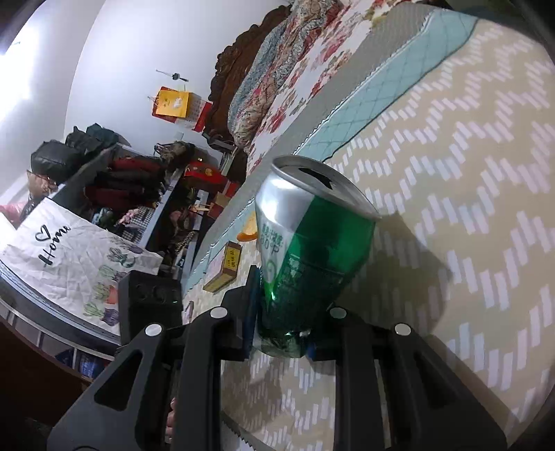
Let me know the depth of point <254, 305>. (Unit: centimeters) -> Approximately 8.7 cm.
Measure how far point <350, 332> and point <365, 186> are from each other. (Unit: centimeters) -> Approximately 10.2 cm.
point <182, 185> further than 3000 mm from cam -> No.
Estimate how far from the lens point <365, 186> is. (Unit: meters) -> Approximately 0.139 m.
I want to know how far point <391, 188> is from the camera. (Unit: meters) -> Approximately 0.116 m.
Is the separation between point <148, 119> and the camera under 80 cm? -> No.
